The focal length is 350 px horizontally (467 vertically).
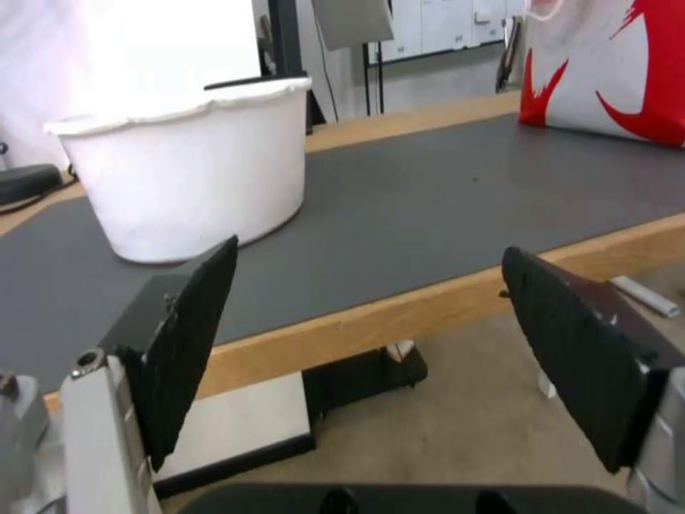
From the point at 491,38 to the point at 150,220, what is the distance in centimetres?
345.6

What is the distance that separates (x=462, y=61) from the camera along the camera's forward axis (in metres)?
3.231

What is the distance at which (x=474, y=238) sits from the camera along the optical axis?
10.63 inches

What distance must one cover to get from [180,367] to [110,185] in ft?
0.711

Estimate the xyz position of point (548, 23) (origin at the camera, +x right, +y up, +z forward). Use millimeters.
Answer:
(270, 231, 455)

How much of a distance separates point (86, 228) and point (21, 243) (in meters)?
0.067

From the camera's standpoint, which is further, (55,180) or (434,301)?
(55,180)

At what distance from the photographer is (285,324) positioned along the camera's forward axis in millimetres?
211

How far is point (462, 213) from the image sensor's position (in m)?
0.309

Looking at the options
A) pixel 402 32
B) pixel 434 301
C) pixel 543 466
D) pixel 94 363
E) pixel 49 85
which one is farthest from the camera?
pixel 402 32

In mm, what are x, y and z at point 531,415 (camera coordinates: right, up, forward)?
(647, -402, 1184)

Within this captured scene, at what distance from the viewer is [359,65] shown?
9.735 feet

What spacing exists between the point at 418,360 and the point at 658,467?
53.40 inches

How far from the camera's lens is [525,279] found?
0.363 feet

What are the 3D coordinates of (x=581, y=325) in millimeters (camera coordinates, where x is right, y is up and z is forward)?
(60, -13, 87)

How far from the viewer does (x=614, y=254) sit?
0.248 m

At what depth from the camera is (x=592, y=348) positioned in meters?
0.084

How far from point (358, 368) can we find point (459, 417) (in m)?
0.390

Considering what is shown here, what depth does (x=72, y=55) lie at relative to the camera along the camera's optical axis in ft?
2.317

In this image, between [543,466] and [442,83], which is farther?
[442,83]

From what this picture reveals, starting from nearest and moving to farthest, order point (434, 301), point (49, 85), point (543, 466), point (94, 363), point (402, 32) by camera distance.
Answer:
point (94, 363) → point (434, 301) → point (49, 85) → point (543, 466) → point (402, 32)

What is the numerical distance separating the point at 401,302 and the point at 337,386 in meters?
1.146
